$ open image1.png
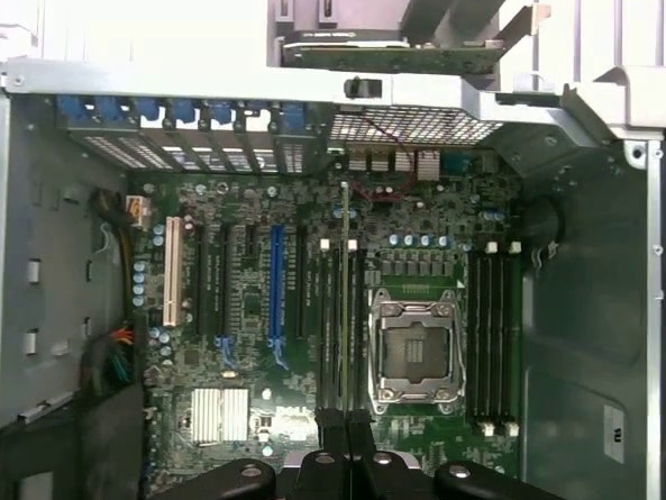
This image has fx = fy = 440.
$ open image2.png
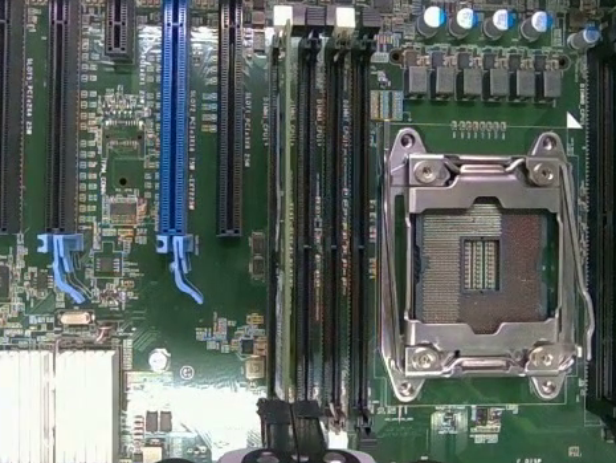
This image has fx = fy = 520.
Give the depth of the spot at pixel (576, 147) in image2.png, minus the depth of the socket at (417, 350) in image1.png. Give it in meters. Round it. -0.15
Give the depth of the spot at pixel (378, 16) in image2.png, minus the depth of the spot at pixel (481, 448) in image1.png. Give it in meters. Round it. -0.18
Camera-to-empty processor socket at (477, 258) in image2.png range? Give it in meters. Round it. 0.21
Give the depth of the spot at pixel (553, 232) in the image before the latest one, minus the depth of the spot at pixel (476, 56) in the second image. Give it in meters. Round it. 0.12
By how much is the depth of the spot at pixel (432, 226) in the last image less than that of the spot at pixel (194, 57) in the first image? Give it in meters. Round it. 0.18
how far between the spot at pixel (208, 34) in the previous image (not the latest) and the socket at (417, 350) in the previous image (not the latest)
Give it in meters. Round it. 0.32
